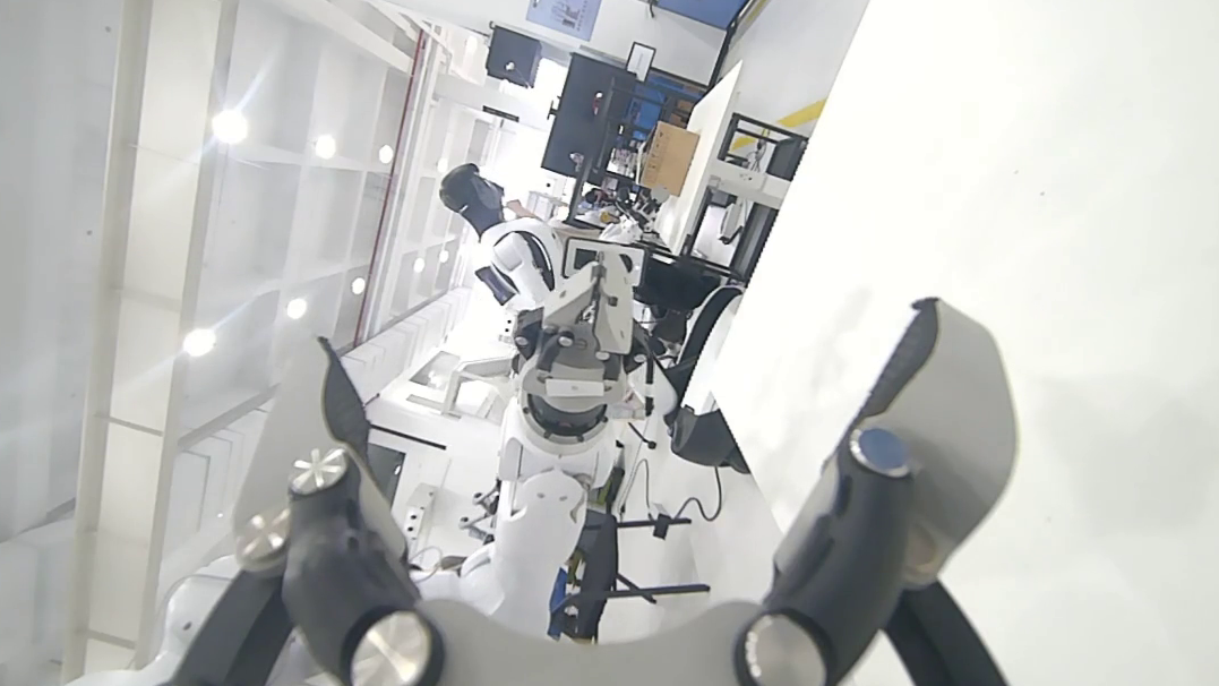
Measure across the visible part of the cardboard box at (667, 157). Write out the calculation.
True size ≈ 21.2 cm
Opposite edges: (658, 187), (678, 127)
Size in the image = √((678 − 658)² + (187 − 127)²) = 63 px
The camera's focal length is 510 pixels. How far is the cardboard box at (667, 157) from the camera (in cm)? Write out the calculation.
Depth = focal length × true size / size in the image = 510 × 21.2 / 63 = 171.6 cm
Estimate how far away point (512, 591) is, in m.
0.50
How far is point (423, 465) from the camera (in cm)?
543.2
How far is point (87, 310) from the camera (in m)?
3.81
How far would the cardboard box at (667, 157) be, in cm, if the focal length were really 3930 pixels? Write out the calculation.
Depth = focal length × true size / size in the image = 3930 × 21.2 / 63 = 1322.5 cm
